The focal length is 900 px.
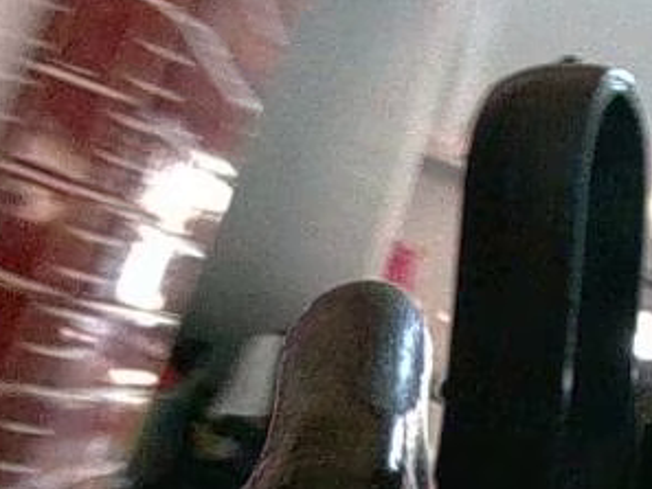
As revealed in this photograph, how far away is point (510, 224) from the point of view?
0.068 metres

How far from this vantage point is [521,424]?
0.066 m

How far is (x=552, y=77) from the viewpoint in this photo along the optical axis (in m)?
0.071

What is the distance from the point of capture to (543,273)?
6.7cm

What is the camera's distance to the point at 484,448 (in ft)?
0.220

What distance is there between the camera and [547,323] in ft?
0.220

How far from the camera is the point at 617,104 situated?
2.83 inches

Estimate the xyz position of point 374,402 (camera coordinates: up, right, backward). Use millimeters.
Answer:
(-13, 4, -75)

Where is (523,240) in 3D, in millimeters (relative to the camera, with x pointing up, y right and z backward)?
(0, 15, -68)

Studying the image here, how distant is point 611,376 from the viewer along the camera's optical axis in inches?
2.79

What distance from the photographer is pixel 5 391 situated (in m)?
0.456
